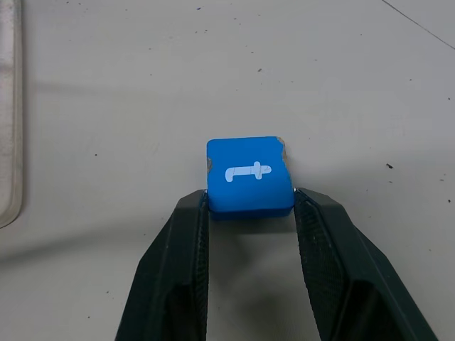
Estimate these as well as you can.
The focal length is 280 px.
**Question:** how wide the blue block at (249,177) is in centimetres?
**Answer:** 2.9

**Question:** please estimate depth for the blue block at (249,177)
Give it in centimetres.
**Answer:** 9.8

